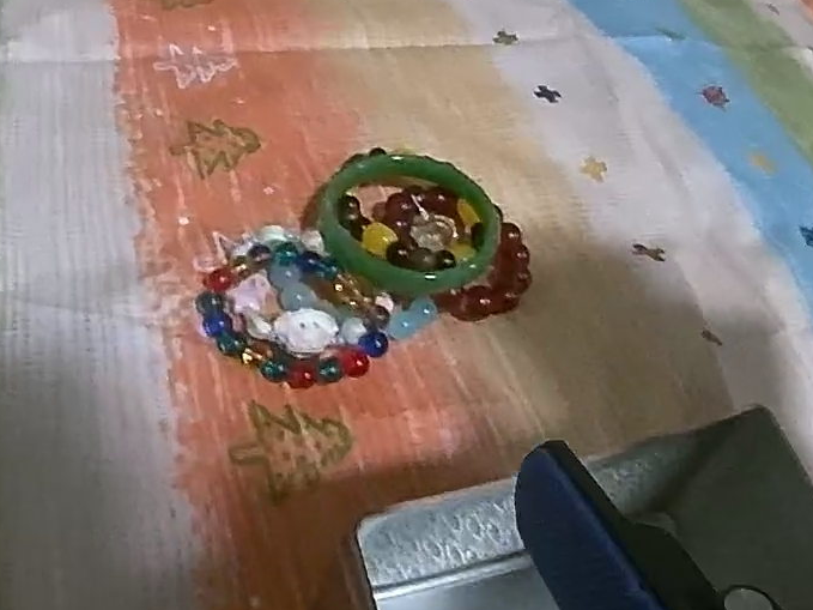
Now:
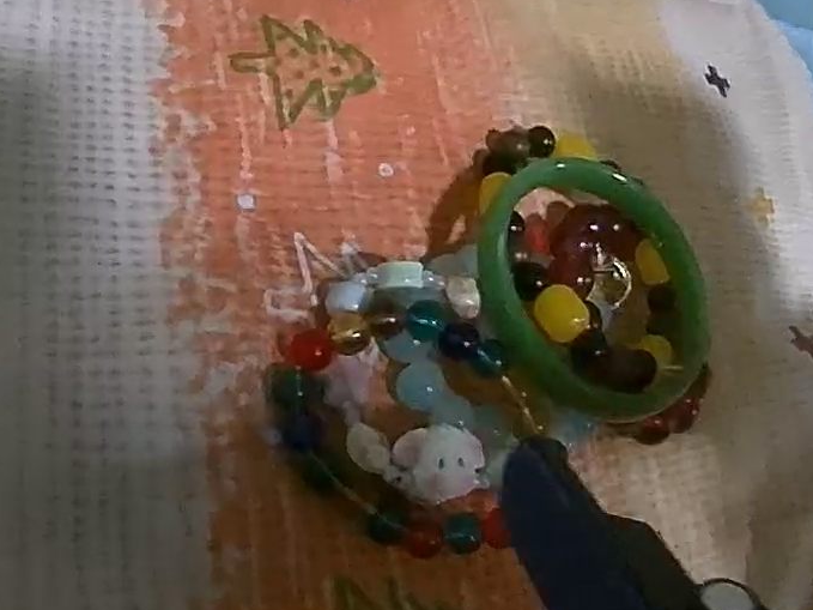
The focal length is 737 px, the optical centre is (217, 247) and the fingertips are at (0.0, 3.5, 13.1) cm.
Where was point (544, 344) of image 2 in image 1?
[369, 257]
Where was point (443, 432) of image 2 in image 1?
[303, 311]
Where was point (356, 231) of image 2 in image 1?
[251, 225]
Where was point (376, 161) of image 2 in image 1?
[262, 186]
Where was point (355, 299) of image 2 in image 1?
[243, 251]
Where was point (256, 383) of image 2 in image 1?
[191, 304]
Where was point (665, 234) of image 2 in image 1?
[468, 190]
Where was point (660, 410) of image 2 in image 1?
[466, 287]
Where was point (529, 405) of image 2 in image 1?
[369, 296]
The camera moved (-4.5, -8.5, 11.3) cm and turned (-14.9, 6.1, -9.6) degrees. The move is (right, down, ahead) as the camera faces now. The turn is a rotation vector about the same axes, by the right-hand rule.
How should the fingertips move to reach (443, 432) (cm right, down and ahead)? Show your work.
Match in image 1: (303, 311)
Lens distortion: significant, but it mostly cancels in the depth
Corrected for the turn = (303, 311) rotated by (14.9, -6.1, 9.6) degrees = (229, 126)
Disparity in y = 126 - 432 = -306 px
Pixels from centre = 126 - 247 = -121 px
Depth = (focal length * move down - pixels from centre * move ahead) / disparity = (737 * (-8.5) - (-121) * 11.3) / (-306) = (-6264.5 - (-1367.3)) / (-306) = -4897.2 / (-306) = 16.0 cm
Right of the camera ≈ 5.2 cm
Down from the camera ≈ 4.2 cm
From the fingertips = (right, down, depth) - fingertips = (5.2, 4.2, 16.0) - (0.0, 3.5, 13.1) = (5.2, 0.7, 2.9) cm
If I closed now, would that point be between the fingertips? no
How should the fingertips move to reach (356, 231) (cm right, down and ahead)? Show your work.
Match in image 1: (251, 225)
Lens distortion: small
Corrected for the turn = (251, 225) rotated by (14.9, -6.1, 9.6) degrees = (192, 27)
Disparity in y = 27 - 231 = -204 px
Pixels from centre = 27 - 247 = -220 px
Depth = (focal length * move down - pixels from centre * move ahead) / disparity = (737 * (-8.5) - (-220) * 11.3) / (-204) = (-6264.5 - (-2486)) / (-204) = -3778.5 / (-204) = 18.5 cm
Right of the camera = (x - centre x) * depth / focal length = (356 - 217) * 18.5 / 737 = 3.5 cm
Down from the camera = (y - centre y) * depth / focal length = (231 - 247) * 18.5 / 737 = -0.4 cm
From the fingertips = (right, down, depth) - fingertips = (3.5, -0.4, 18.5) - (0.0, 3.5, 13.1) = (3.5, -3.9, 5.4) cm
If I closed now, would that point be between the fingertips? no
